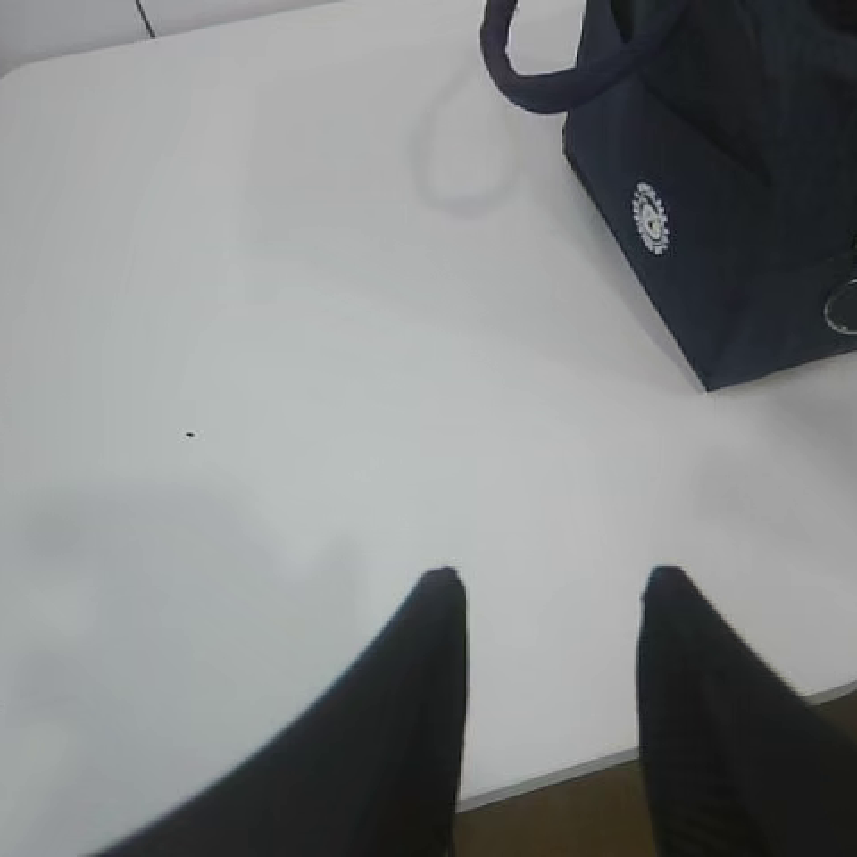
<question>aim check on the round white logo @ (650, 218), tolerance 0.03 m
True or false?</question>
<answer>false</answer>
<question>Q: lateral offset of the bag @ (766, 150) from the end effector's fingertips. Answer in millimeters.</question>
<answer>85 mm right</answer>
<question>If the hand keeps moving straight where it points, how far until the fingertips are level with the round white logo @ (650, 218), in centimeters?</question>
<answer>33.2 cm</answer>
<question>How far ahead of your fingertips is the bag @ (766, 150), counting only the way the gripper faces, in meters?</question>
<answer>0.248 m</answer>
